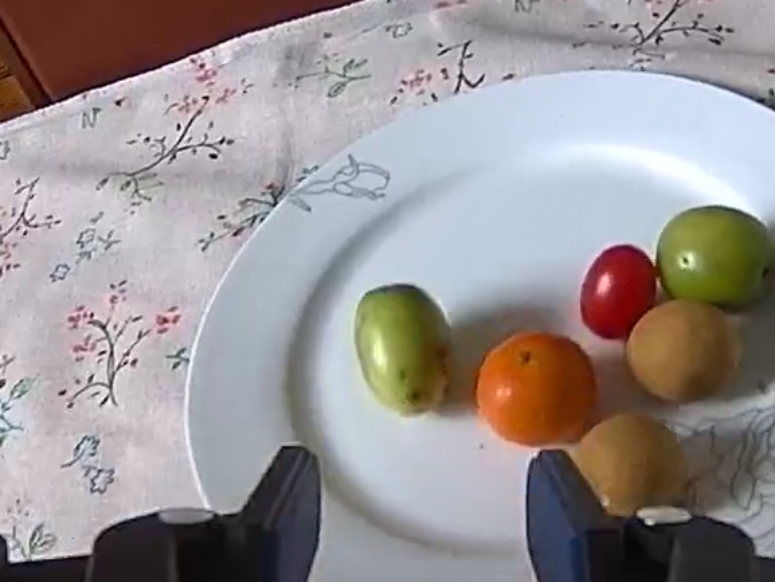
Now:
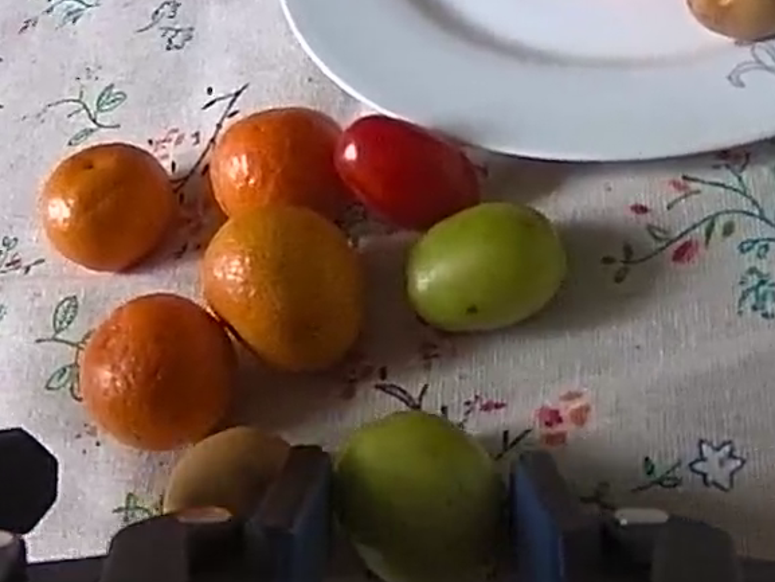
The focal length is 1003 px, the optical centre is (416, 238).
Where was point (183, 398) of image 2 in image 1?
out of view
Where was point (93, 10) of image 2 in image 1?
[17, 433]
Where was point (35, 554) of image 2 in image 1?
out of view
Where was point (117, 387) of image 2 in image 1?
out of view
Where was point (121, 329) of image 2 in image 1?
out of view
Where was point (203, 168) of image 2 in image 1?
out of view
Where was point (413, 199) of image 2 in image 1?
out of view
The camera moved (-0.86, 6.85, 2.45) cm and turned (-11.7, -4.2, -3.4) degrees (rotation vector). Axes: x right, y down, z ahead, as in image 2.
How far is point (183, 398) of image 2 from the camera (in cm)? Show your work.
In image 1: out of view, so can't triangulate
Estimated depth ≈ 18.9 cm
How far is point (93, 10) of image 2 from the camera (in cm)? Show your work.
In image 1: (17, 433)
Lens distortion: too large to triangulate
Estimated depth ≈ 31.7 cm
